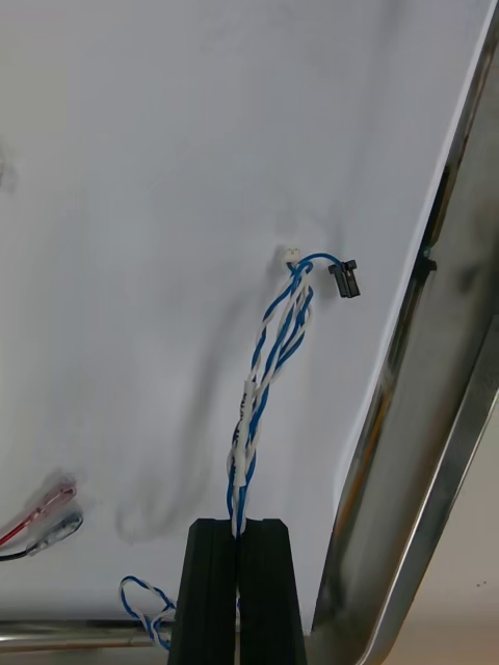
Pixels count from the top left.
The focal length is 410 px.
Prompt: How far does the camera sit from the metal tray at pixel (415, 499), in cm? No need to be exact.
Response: 13 cm

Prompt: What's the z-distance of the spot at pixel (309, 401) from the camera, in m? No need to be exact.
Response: 0.14 m

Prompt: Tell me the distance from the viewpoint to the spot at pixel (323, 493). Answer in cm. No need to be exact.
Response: 16 cm

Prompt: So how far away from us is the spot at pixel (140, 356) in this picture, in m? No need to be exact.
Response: 0.13 m

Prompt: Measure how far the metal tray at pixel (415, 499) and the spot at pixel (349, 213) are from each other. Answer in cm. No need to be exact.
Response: 9 cm

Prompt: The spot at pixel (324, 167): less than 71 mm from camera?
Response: Nope

